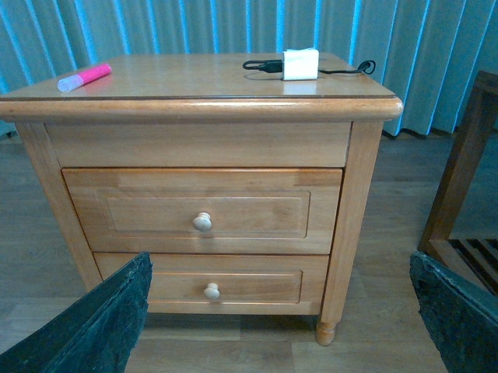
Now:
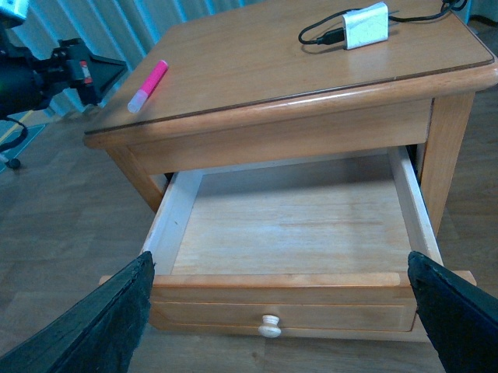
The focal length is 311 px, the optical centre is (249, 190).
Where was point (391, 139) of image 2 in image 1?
[316, 158]
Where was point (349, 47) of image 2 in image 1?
[286, 78]
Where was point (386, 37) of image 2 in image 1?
[315, 77]
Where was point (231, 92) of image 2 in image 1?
[173, 90]
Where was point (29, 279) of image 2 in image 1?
out of view
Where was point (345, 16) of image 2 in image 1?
[284, 52]
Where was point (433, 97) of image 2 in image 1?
[351, 120]
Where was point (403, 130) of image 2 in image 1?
[326, 150]
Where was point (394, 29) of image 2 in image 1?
[321, 76]
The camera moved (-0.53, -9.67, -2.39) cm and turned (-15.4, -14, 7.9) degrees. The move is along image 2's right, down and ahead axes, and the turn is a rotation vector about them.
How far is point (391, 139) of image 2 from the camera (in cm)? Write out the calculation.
Same point in image 1: (316, 158)
Lens distortion: small
Corrected for the turn = (316, 158) rotated by (15.4, 14, -7.9) degrees = (398, 45)
Shift in y = 45 − 139 = -94 px
Pixels from centre = 45 − 190 = -145 px
Depth = (focal length × move down − pixels from centre × move ahead) / shift = (311 × (-9.67) − (-145) × (-2.39)) / (-94) = (-3007.37 − 346.55) / (-94) = -3353.92 / (-94) = 35.7 cm
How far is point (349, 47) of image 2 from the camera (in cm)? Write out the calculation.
Same point in image 1: (286, 78)
Lens distortion: small
Corrected for the turn = (286, 78) rotated by (15.4, 14, -7.9) degrees = (354, -52)
Shift in y = -52 − 47 = -99 px
Pixels from centre = -52 − 190 = -242 px
Depth = (focal length × move down − pixels from centre × move ahead) / shift = (311 × (-9.67) − (-242) × (-2.39)) / (-99) = (-3007.37 − 578.38) / (-99) = -3585.75 / (-99) = 36.2 cm
